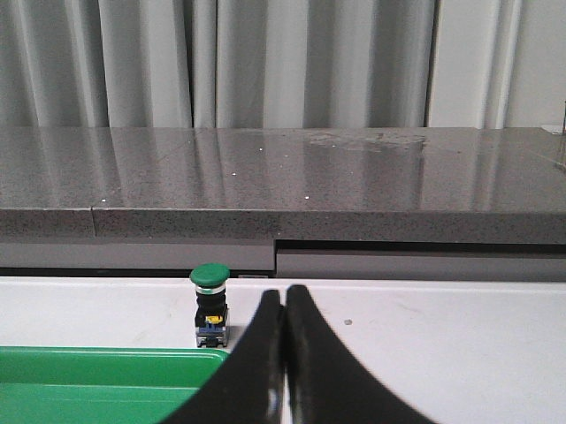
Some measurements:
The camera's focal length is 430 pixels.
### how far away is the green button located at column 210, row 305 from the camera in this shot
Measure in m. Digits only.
0.424

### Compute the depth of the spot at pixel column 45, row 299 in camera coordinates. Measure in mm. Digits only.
528

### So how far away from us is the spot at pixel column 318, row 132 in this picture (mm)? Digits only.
1075

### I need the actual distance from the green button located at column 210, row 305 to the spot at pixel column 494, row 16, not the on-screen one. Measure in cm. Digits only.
94.7

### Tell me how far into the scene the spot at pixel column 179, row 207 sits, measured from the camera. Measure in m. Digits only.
0.549

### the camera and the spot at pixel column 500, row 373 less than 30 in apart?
Yes

